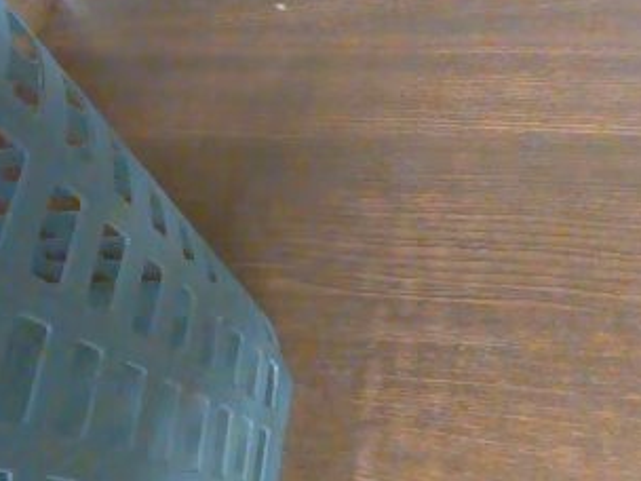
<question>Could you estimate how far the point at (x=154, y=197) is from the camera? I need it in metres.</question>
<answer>It's about 0.242 m away.</answer>
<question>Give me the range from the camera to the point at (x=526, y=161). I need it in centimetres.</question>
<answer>About 38.9 cm from the camera.</answer>
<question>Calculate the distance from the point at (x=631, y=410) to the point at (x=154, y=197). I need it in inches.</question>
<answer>roughly 9.3 in</answer>
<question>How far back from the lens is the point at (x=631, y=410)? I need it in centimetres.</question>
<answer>Looks like 30.8 cm.</answer>
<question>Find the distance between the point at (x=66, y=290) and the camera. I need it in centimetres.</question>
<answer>I'd say 18.8 cm.</answer>
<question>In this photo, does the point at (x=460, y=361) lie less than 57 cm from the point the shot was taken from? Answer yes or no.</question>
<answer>Yes</answer>
